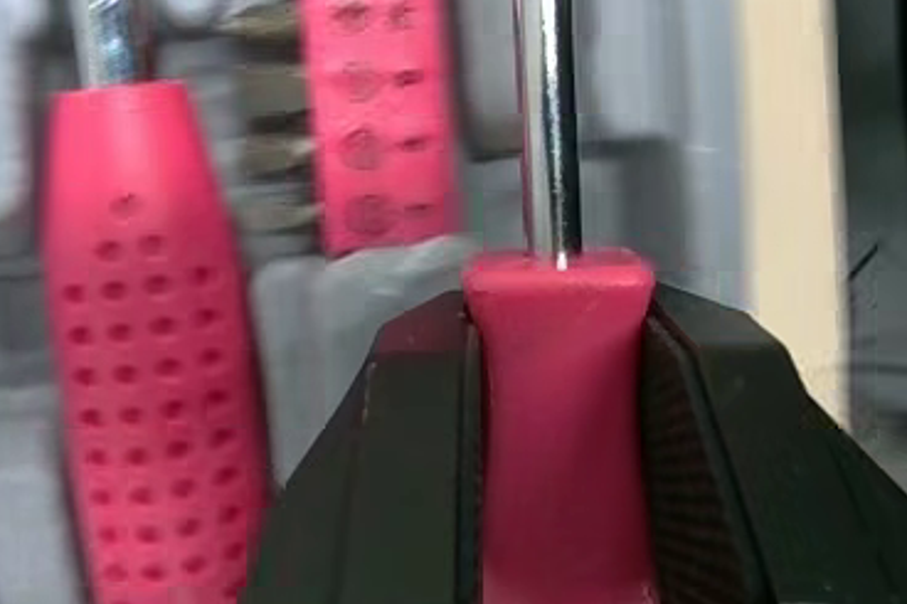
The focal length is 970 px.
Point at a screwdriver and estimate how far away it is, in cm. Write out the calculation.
Pixel: (146, 292)
Opposite edges: (43, 236), (224, 213)
Span in pixels = sqrt((224 - 43)^2 + (236 - 213)^2) = 182 px
True span ≈ 2.0 cm
Depth = focal length * true span / span in pixels = 970 * 2.0 / 182 = 10.7 cm
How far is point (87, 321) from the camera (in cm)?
11.0
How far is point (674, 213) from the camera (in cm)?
12.4
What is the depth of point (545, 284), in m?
0.089
